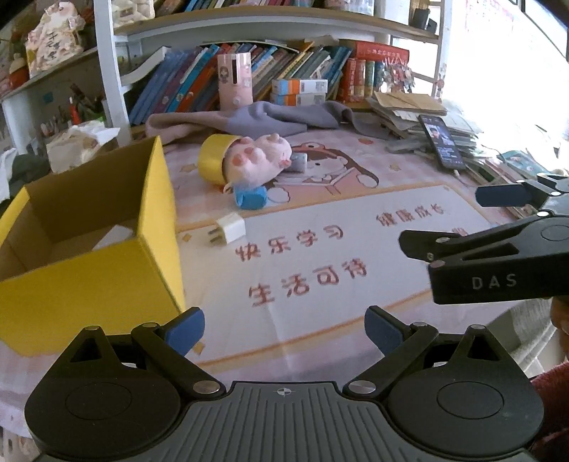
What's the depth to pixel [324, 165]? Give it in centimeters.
47.9 cm
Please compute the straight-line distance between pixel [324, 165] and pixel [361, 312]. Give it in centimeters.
31.3 cm
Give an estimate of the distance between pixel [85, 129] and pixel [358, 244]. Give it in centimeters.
53.3 cm
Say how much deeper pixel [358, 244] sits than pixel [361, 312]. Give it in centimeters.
7.2 cm
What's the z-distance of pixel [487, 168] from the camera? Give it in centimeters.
44.7 cm
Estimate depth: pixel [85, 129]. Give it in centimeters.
37.1 cm
